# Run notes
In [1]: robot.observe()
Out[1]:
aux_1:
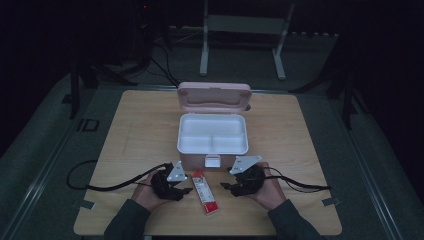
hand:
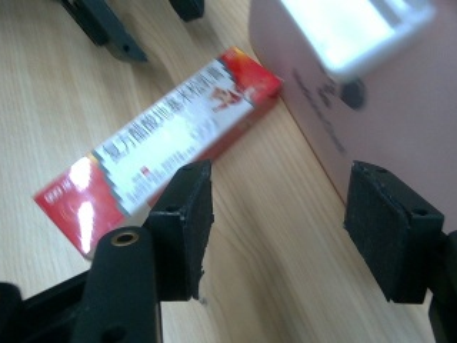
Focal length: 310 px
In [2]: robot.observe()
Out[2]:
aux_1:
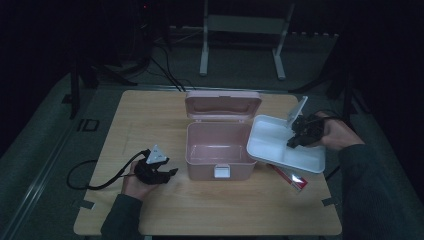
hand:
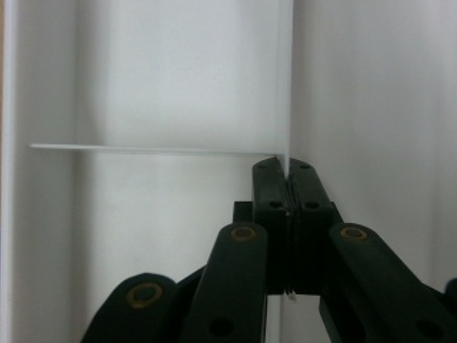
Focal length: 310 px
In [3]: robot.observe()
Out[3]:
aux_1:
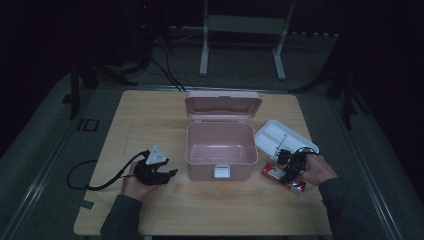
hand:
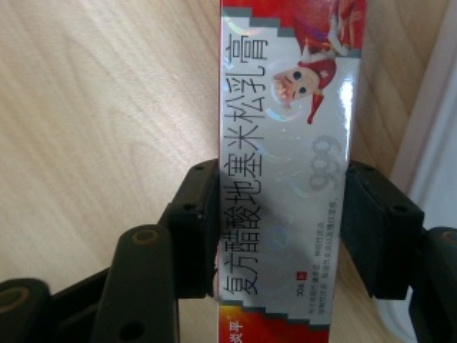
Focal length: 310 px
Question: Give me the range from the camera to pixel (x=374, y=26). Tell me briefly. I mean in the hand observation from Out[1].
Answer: Roughly 3.5 inches.

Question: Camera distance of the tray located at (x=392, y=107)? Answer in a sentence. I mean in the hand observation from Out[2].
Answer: The tray located at (x=392, y=107) sits about 6.2 inches away.

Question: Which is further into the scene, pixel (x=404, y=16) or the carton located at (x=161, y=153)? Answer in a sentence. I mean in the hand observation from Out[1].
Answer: That's the carton located at (x=161, y=153).

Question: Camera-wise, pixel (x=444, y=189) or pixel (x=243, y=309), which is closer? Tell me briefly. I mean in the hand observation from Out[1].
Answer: Should be pixel (x=444, y=189).

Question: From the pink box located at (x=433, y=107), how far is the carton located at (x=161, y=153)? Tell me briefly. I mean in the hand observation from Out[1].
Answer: Around 4.8 inches, point to point.

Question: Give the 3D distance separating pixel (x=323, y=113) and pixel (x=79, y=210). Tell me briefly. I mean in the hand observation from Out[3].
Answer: Approximately 4.4 inches.

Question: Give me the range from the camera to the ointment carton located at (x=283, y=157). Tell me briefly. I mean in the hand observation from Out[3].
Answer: Roughly 3.4 inches from the viewpoint.

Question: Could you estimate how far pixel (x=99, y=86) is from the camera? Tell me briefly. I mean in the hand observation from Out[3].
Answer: 4.9 inches or so.

